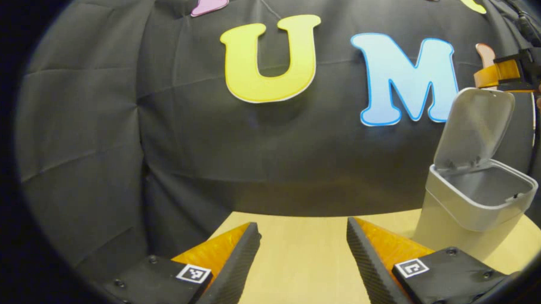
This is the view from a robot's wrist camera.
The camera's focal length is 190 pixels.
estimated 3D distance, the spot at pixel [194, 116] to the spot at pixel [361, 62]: 623 millimetres
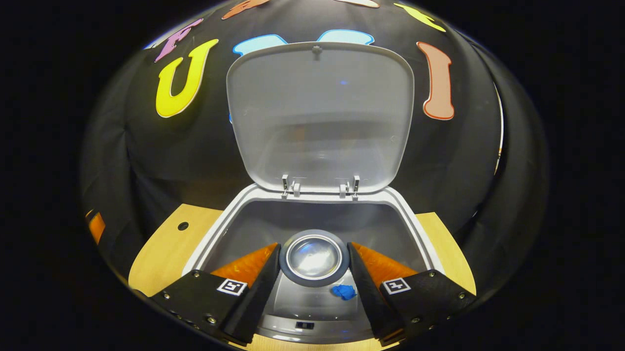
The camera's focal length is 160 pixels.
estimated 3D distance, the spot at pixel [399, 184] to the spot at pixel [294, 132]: 394 millimetres
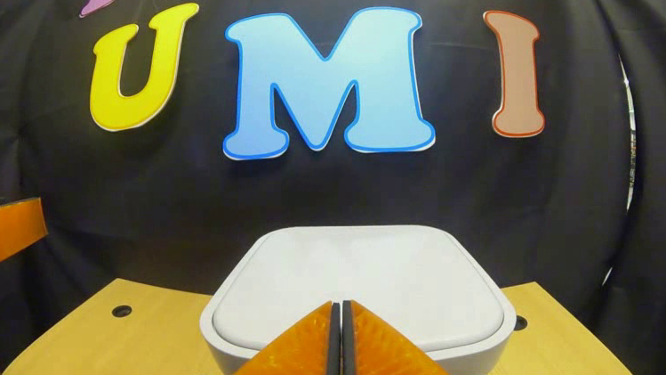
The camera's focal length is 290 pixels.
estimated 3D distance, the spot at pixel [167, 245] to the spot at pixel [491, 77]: 741 millimetres
